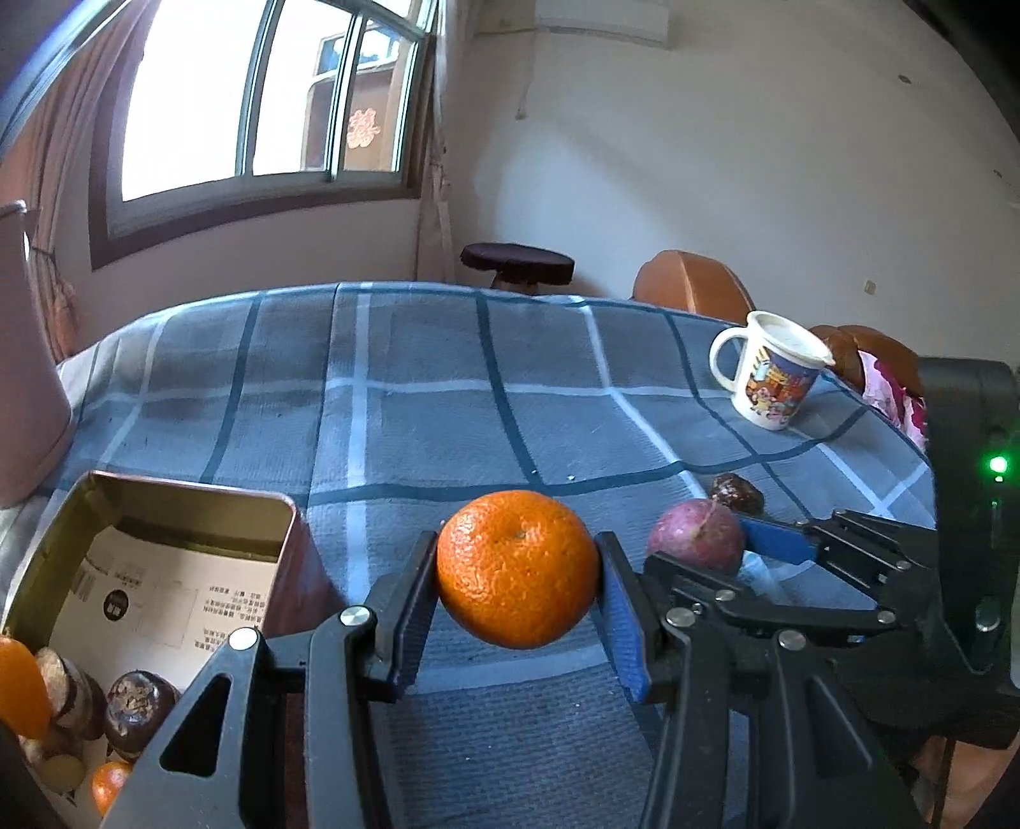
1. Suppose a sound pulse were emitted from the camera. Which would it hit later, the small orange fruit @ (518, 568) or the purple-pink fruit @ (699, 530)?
The purple-pink fruit.
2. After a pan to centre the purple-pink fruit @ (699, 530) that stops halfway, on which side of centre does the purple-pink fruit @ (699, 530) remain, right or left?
Right.
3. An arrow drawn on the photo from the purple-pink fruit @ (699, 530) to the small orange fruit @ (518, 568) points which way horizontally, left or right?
Left.
